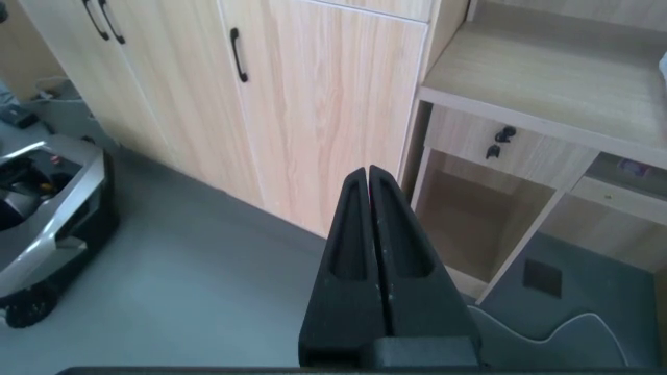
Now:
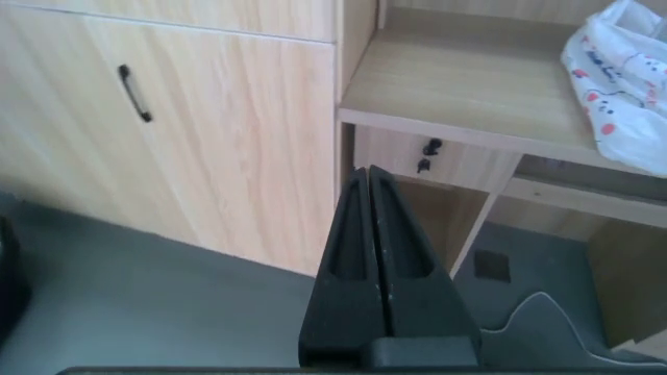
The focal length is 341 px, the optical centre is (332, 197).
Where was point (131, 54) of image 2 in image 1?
[244, 18]
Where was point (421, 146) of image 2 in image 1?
[494, 132]
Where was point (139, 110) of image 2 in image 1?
[239, 71]
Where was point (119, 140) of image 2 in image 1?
[215, 97]
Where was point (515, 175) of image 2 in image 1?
[587, 174]
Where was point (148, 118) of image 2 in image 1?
[245, 78]
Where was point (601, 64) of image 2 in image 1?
out of view
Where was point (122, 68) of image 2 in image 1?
[234, 30]
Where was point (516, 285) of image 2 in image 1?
[566, 302]
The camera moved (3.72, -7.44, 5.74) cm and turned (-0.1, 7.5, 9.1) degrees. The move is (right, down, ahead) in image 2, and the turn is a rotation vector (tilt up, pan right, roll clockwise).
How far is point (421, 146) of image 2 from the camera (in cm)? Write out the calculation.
Match in image 1: (494, 132)
Lens distortion: small
Without the rotation = (494, 132) rotated by (0.1, -7.5, -9.1) degrees = (431, 114)
Disparity in y = 114 - 146 = -32 px
Pixels from centre = 114 - 197 = -83 px
Depth = (focal length × move down - pixels from centre × move ahead) / disparity = (341 × (-7.44) - (-83) × 5.74) / (-32) = (-2537.04 - (-476.42)) / (-32) = -2060.62 / (-32) = 64.4 cm
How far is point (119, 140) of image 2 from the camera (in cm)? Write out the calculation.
Match in image 1: (215, 97)
Lens distortion: small
Without the rotation = (215, 97) rotated by (0.1, -7.5, -9.1) degrees = (147, 115)
Disparity in x = 147 - 119 = 28 px
Pixels from centre = 147 - 332 = -185 px
Depth = (focal length × move right - pixels from centre × move ahead) / disparity = (341 × 3.72 - (-185) × 5.74) / 28 = (1268.52 - (-1061.9)) / 28 = 2330.42 / 28 = 83.2 cm
